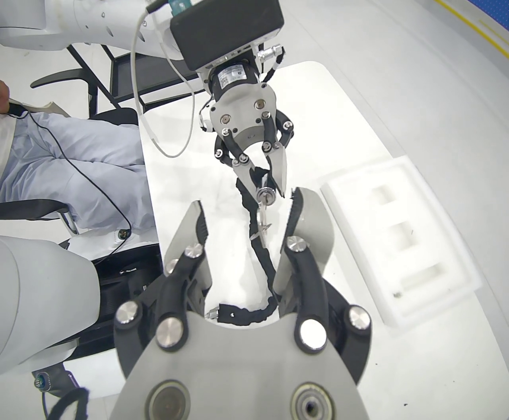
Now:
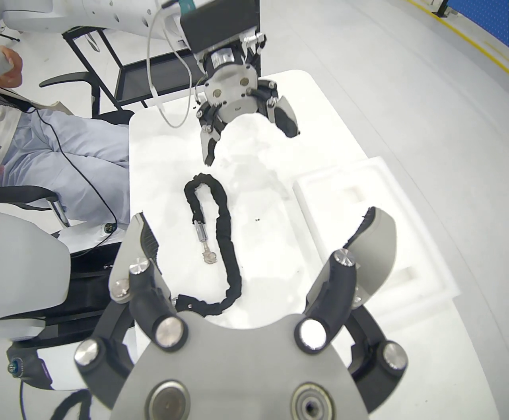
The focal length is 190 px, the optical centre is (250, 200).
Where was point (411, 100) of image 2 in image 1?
[412, 84]
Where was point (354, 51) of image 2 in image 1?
[354, 33]
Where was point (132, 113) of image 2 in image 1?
[134, 111]
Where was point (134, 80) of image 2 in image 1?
[128, 73]
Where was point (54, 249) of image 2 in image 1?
[82, 269]
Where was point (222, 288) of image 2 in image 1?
[264, 295]
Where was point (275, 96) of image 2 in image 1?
moved
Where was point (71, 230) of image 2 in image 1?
[81, 238]
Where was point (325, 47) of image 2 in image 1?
[323, 29]
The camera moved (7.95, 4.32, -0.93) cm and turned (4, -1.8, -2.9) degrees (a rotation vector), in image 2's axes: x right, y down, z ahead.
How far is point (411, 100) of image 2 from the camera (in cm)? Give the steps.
In image 1: (412, 84)
Lens distortion: too large to triangulate
Depth ≈ 125.7 cm
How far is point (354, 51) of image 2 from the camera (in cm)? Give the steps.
In image 1: (354, 33)
Lens distortion: too large to triangulate
Depth ≈ 151.4 cm
